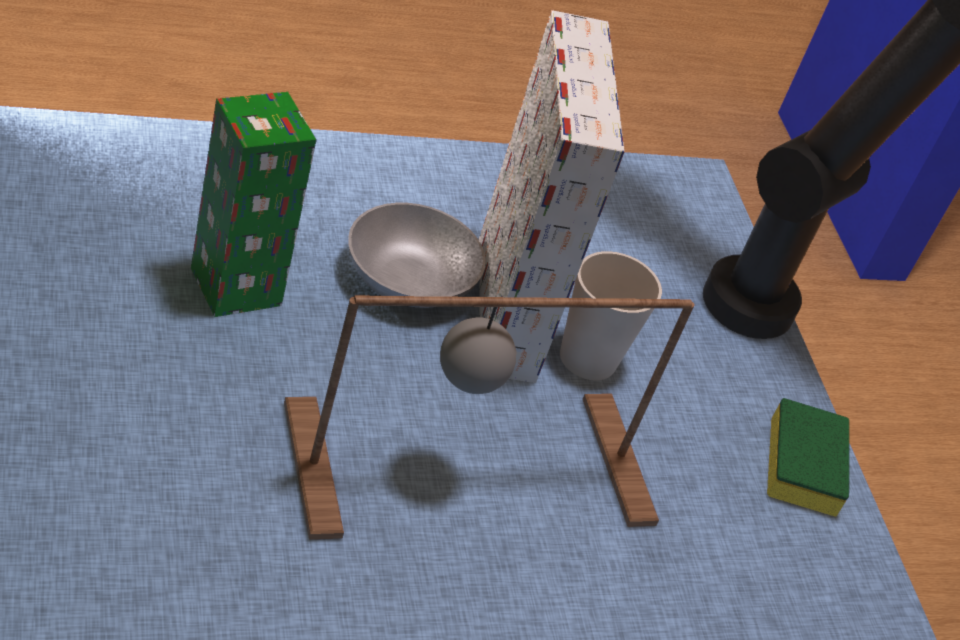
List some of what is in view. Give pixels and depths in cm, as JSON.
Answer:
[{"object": "bowl", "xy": [415, 252], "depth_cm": 166.2}, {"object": "cup", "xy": [606, 328], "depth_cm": 153.0}]

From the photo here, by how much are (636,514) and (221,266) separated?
0.458 m

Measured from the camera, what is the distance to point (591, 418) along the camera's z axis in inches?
60.84

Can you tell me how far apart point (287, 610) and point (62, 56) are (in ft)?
6.544

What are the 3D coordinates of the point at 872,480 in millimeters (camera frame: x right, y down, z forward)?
(687, 281, 2732)

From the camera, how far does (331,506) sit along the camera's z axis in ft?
4.538

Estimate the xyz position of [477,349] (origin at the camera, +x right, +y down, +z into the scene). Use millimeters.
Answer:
(-2, 25, 1327)

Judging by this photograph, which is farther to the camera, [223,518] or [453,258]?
[453,258]

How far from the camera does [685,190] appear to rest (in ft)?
6.114

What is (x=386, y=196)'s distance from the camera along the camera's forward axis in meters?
1.724

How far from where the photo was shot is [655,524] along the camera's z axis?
4.821 ft

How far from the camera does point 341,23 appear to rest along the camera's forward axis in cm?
334.2

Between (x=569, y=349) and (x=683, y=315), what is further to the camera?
(x=569, y=349)

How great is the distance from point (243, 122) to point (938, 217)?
1.972 metres

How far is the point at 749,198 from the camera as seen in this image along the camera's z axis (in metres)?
3.241

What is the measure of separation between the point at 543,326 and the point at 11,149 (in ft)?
1.949

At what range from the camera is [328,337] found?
154.8 centimetres

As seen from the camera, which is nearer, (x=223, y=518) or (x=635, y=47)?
(x=223, y=518)
